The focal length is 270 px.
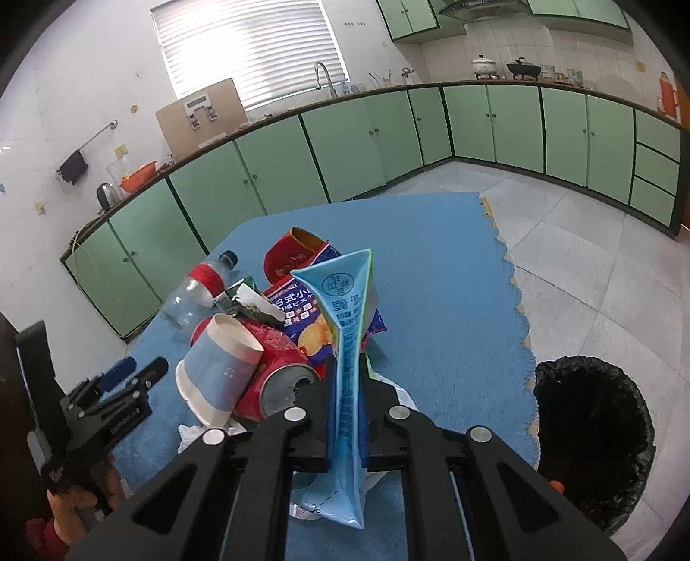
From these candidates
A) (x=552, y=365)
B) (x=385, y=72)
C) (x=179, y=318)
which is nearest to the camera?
(x=179, y=318)

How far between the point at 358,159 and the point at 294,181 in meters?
0.469

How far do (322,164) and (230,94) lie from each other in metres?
0.787

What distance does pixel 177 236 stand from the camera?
125.6cm

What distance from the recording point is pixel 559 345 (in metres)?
0.614

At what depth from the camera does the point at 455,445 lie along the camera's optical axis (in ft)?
0.223

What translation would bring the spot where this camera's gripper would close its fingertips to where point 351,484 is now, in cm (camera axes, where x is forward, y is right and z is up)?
(-5.1, 0.1, -3.2)

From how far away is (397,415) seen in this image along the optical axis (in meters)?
0.079

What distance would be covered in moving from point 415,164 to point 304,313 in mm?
2040

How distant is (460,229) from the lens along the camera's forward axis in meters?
0.310

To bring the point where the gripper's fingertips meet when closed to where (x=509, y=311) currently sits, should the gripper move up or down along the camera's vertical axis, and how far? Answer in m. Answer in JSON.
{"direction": "up", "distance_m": 0.022}

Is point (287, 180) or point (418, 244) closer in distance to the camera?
point (418, 244)

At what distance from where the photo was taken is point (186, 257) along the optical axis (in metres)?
1.341

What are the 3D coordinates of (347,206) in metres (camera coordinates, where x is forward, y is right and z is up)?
(0.474, 0.003, 0.162)

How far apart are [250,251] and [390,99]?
1.739 m

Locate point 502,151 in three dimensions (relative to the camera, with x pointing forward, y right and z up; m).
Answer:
(1.590, 1.224, 1.120)

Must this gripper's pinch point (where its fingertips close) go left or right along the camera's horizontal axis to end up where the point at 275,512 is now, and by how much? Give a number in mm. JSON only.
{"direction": "left", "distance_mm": 17}

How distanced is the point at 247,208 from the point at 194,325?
1284 millimetres

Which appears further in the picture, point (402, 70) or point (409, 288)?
point (402, 70)

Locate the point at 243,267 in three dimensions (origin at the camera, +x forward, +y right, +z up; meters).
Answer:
(0.418, -0.171, 0.044)

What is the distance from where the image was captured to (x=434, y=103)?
1689 mm

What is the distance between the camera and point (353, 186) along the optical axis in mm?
1704

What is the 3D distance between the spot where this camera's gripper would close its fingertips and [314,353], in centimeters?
7.2

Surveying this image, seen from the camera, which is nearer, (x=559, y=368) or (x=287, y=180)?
(x=559, y=368)

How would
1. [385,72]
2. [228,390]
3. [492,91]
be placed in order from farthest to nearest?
[385,72] > [492,91] > [228,390]

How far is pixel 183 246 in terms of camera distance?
4.267 ft

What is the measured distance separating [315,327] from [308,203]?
1.533 meters
